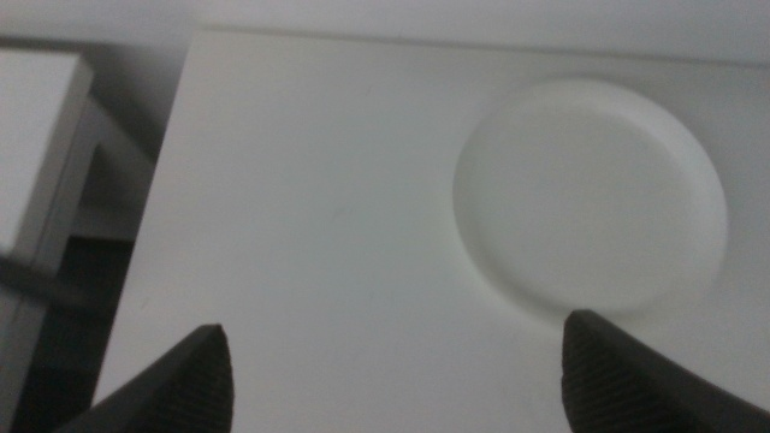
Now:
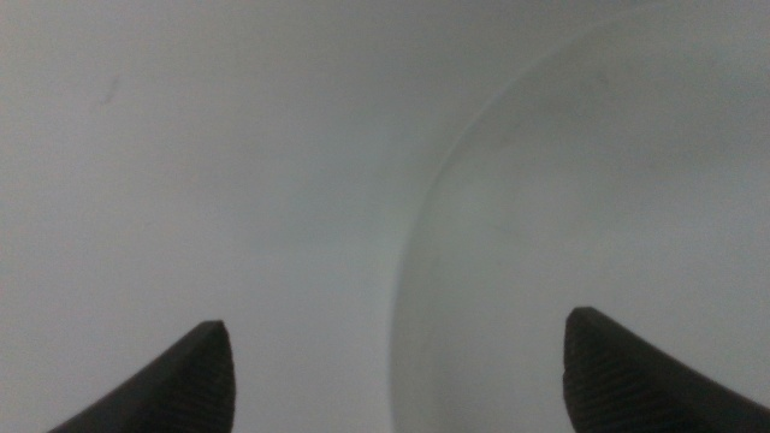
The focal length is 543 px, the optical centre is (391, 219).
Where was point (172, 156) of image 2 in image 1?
[387, 128]
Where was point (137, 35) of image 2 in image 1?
[382, 88]
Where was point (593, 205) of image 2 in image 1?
[547, 166]
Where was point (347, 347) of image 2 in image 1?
[441, 202]
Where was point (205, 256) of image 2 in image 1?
[392, 163]
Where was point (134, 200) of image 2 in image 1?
[370, 140]
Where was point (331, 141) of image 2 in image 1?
[447, 131]
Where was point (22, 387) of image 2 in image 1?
[316, 196]
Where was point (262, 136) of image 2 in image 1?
[421, 126]
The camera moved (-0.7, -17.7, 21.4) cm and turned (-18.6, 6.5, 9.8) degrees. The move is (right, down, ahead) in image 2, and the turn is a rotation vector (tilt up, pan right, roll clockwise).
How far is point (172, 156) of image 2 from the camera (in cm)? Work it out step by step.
In image 1: (387, 128)
Lens distortion: small
With the camera's turn undone = (387, 128) rotated by (18.6, -6.5, -9.8) degrees = (287, -64)
Shift in y = -64 - 156 = -220 px
Pixels from centre = -64 - 219 = -283 px
Depth = (focal length * move down - pixels from centre * move ahead) / shift = (543 * (-17.7) - (-283) * 21.4) / (-220) = (-9611.1 - (-6056.2)) / (-220) = -3554.9 / (-220) = 16.2 cm
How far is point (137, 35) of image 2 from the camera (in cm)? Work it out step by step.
In image 1: (382, 88)
Lens distortion: small
With the camera's turn undone = (382, 88) rotated by (18.6, -6.5, -9.8) degrees = (271, -115)
Shift in y = -115 - 35 = -150 px
Pixels from centre = -115 - 219 = -334 px
Depth = (focal length * move down - pixels from centre * move ahead) / shift = (543 * (-17.7) - (-334) * 21.4) / (-150) = (-9611.1 - (-7147.6)) / (-150) = -2463.5 / (-150) = 16.4 cm
